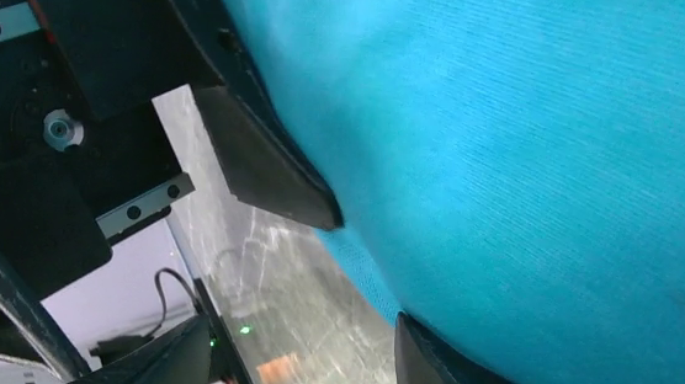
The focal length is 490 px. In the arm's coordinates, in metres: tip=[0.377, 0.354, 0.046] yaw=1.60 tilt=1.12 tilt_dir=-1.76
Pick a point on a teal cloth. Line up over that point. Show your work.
Teal cloth: at (499, 126)
Going straight down, the gripper lands at: (380, 298)
Error right in the image: about 0.033 m
Error up in the image: about 0.072 m
Image right, in the arm's axes = (cos(yaw), sin(yaw)) = (cos(1.60), sin(1.60)) = (-0.029, 1.000)
Image up, in the arm's axes = (-sin(yaw), cos(yaw)) = (-1.000, -0.029)
Move = error right * image right + error up * image up = 0.033 * (-0.029, 1.000) + 0.072 * (-1.000, -0.029) = (-0.073, 0.031) m
Goal = tip + move = (0.377, 0.354) + (-0.073, 0.031) = (0.304, 0.385) m
Distance to move = sqrt((-0.073)^2 + 0.031^2) = 0.079 m
Lined up already (within 0.02 m)? 0.079 >= 0.02, so no
